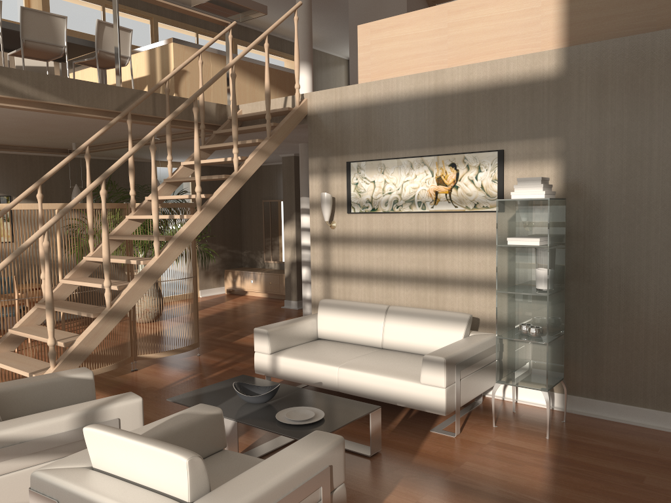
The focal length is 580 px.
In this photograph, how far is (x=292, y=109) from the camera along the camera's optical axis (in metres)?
5.68

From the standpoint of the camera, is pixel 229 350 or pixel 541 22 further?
pixel 229 350

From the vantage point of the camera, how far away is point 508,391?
4674 mm

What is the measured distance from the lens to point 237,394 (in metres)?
3.77

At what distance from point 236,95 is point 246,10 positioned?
1.39 metres

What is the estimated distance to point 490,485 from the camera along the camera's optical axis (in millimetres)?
3239

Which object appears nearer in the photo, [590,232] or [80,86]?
[590,232]

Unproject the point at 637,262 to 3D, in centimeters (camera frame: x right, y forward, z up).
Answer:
(210, 404, -8)

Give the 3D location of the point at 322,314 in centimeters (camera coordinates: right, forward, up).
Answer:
(-12, 521, -56)

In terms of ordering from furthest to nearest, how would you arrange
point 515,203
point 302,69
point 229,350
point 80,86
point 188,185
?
point 188,185
point 302,69
point 229,350
point 80,86
point 515,203

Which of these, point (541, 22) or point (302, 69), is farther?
point (302, 69)

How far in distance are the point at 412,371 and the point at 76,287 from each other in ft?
9.47

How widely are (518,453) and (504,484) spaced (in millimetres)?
460

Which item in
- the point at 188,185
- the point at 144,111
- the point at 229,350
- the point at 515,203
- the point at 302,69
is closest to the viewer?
the point at 515,203

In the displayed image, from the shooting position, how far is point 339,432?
13.3 ft

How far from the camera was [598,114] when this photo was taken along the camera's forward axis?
413 centimetres

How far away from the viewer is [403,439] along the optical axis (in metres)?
3.90

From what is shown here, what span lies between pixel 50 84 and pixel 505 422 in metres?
4.47

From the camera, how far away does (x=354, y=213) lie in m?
5.47

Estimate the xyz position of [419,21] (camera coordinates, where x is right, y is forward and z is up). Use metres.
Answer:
(0.75, 5.16, 2.04)

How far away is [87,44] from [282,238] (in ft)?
16.5

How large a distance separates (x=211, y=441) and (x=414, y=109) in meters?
3.35

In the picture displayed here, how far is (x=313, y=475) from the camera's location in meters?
2.30
